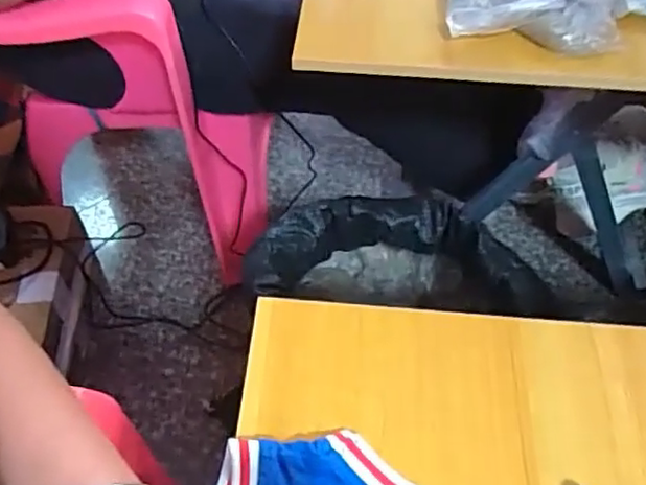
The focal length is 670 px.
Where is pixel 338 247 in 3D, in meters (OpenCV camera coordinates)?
(0.016, 0.004, 0.745)

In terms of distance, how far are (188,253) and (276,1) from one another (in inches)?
18.01

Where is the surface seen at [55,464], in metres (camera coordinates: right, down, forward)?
(-0.113, 0.093, 0.287)

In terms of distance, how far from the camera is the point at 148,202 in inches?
46.66

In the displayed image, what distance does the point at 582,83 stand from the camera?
544 millimetres

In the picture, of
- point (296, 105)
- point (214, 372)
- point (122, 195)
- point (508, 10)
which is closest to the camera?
point (508, 10)

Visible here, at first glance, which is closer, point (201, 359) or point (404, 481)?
point (404, 481)

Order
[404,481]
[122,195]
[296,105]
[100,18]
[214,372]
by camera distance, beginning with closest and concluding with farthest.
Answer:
1. [404,481]
2. [100,18]
3. [296,105]
4. [214,372]
5. [122,195]

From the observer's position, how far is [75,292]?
2.916 feet

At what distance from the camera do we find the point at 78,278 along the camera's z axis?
0.893m

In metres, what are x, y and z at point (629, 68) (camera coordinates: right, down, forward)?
(0.245, -0.140, 0.546)

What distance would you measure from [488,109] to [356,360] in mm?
514

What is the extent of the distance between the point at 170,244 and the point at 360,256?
1.396 ft

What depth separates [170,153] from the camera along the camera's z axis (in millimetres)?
1234

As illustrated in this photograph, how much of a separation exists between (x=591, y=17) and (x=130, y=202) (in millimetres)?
865

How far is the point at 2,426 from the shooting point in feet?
0.963

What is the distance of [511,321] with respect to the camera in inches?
17.23

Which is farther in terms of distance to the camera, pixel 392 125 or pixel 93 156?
pixel 93 156

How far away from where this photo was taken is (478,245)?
2.243 ft

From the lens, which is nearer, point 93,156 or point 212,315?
point 212,315

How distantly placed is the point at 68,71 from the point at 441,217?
508 millimetres

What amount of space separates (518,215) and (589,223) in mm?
139

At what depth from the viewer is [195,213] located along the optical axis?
3.730ft
